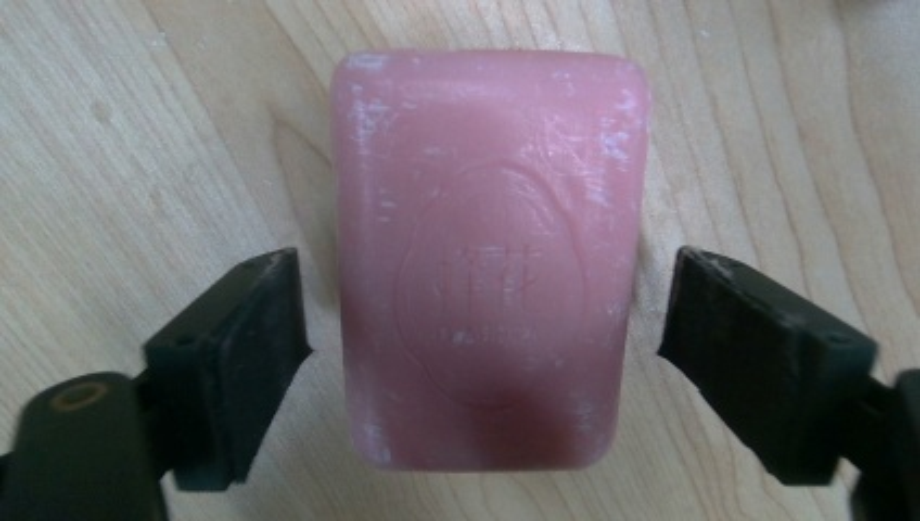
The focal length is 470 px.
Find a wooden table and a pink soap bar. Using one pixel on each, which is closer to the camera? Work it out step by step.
Wooden table: pixel (139, 131), depth: about 9.8 cm
Pink soap bar: pixel (489, 261), depth: about 7.6 cm
Depths: 7.6 < 9.8
Closer: pink soap bar
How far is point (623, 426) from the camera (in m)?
0.114
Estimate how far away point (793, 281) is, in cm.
10.7
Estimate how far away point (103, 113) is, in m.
0.097
